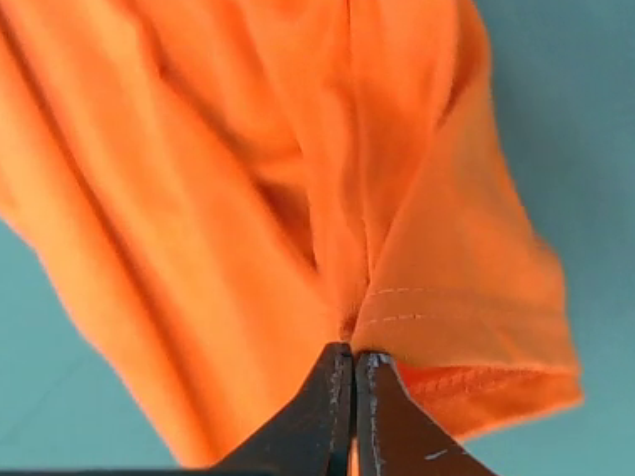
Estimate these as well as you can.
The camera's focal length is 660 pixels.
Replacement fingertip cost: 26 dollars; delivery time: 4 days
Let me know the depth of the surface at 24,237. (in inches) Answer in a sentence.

By my estimate, the surface at 24,237 is 10.1 inches from the camera.

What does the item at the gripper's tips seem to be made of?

Soft fabric

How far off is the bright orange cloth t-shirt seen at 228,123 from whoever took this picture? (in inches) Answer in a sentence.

The bright orange cloth t-shirt seen at 228,123 sits 8.8 inches from the camera.

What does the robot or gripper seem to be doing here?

It seems to be gripping or handling a piece of clothing or cloth.

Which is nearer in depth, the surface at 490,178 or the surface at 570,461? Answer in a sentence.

Between the surface at 490,178 and the surface at 570,461, the one that comes first in depth is the surface at 490,178.

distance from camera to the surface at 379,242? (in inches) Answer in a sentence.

From the viewpoint of this photo, the surface at 379,242 is 7.4 inches away.

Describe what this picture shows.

A dark gripper is at the edge of a rumpled bright orange cloth with a stitched hem, lying on a plain blue-green surface.

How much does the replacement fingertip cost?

26 dollars

